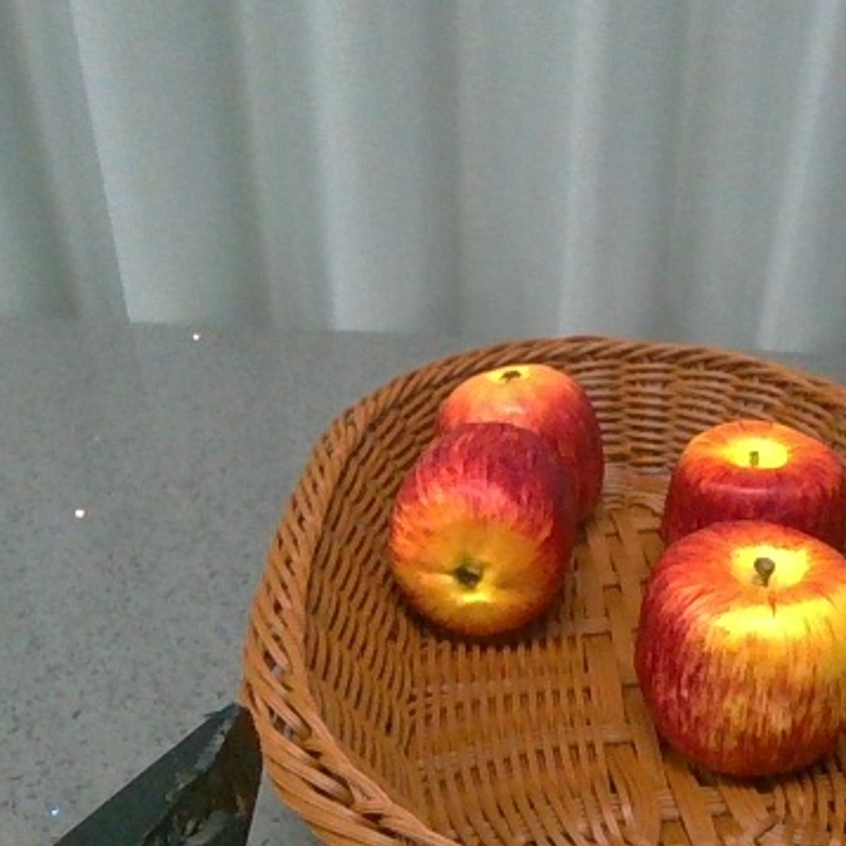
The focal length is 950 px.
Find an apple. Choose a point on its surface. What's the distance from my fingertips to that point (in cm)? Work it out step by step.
Where the fingertips would meet: at (637, 720), depth ≈ 10.2 cm
Apple: at (752, 636), depth ≈ 25.2 cm
Forward = object depth − fingertip depth = 25.2 − 10.2 = 15.0 cm
Right of the fingertips ≈ 4.4 cm
Down from the fingertips ≈ 0.9 cm
Total distance = √(forward² + right² + down²) = √(15.0² + 4.4² + 0.9²) = 15.7 cm
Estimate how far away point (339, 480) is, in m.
0.326
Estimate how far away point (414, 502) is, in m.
0.314
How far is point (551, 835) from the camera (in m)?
0.260
